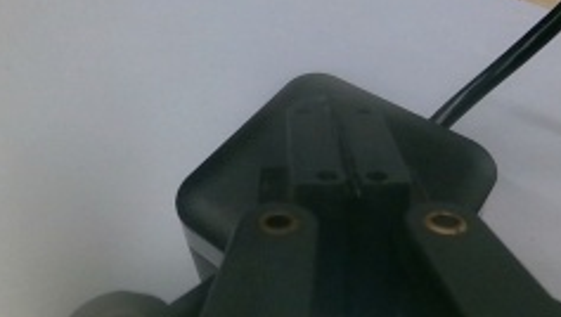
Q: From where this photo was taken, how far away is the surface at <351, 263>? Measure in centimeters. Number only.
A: 8.1
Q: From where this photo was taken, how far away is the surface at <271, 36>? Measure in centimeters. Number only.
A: 24.7
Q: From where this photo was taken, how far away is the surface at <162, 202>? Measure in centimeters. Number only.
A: 18.9
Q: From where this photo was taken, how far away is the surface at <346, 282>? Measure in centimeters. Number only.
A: 8.1
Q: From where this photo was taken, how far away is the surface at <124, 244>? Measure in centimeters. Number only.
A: 17.8
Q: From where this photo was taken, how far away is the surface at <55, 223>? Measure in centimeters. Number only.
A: 18.5
